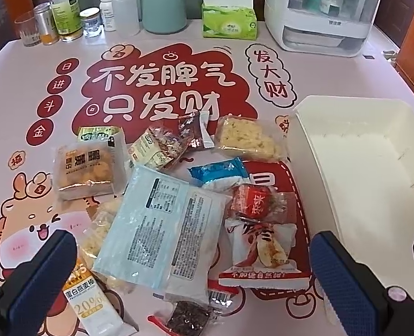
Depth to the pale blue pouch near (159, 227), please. roughly 29.2 cm
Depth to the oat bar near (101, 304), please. roughly 26.8 cm
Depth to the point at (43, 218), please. roughly 33.9 cm
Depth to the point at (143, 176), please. roughly 33.5 cm
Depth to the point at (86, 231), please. roughly 29.4 cm
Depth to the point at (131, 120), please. roughly 45.1 cm
